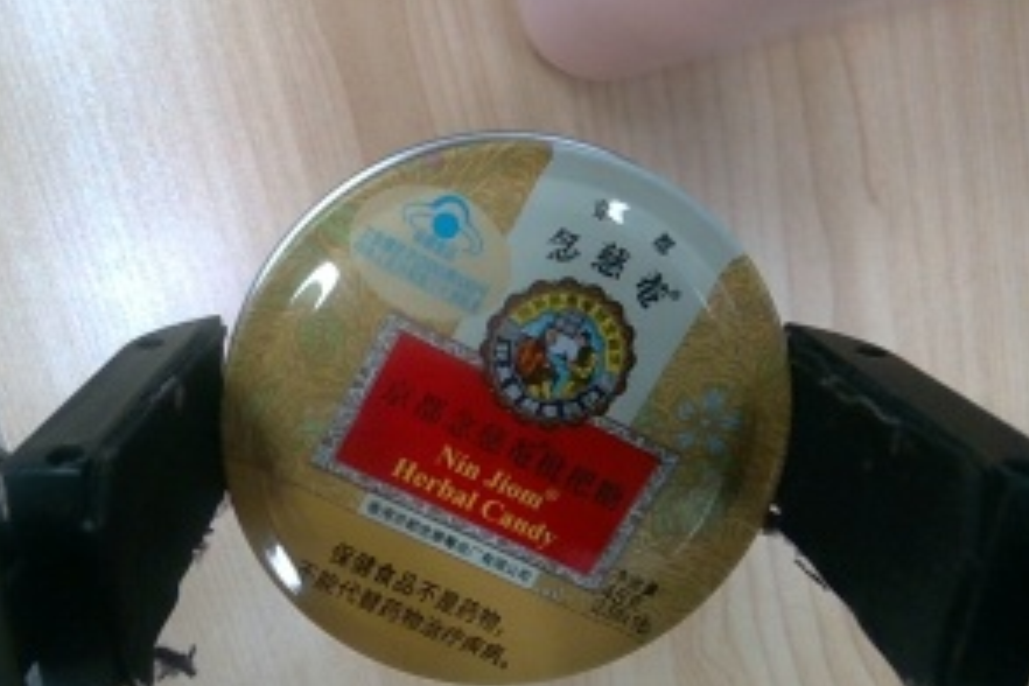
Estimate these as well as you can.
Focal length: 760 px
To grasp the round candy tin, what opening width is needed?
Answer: Roughly 65 mm.
